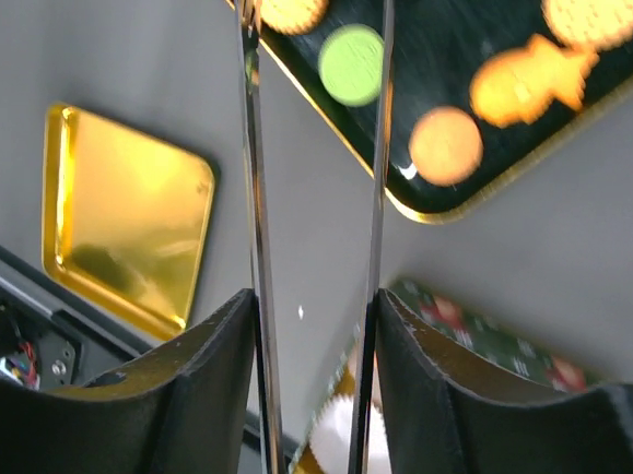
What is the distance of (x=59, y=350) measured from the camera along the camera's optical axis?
459 millimetres

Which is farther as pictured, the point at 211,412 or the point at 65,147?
the point at 65,147

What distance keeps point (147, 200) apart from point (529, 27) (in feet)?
1.015

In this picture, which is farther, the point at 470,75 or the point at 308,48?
the point at 308,48

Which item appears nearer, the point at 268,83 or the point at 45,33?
the point at 268,83

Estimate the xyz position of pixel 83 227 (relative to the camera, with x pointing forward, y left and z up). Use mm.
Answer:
(411, 222, 9)

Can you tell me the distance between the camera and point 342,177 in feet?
0.985

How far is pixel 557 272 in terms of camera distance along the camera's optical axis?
0.262m

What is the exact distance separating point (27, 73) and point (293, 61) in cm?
26.9

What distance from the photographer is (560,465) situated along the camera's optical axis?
0.134 feet

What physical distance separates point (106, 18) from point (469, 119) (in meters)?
0.293

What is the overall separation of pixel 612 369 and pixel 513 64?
198mm

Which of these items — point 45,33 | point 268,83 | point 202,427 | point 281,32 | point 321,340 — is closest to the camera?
point 202,427

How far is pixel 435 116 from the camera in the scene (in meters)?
0.257

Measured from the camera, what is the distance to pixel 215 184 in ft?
1.120

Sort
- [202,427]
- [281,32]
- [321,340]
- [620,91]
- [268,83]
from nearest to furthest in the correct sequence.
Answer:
[202,427] < [620,91] < [281,32] < [268,83] < [321,340]

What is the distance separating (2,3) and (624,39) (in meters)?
0.476

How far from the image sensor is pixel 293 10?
0.267 meters

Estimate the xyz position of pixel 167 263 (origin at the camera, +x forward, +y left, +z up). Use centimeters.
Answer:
(38.0, 13.1, -2.4)

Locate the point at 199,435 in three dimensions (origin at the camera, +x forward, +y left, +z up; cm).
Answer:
(7.8, 2.1, -3.6)

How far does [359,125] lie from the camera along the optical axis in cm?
28.3

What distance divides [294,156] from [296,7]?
96mm

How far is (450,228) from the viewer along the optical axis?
11.05 inches
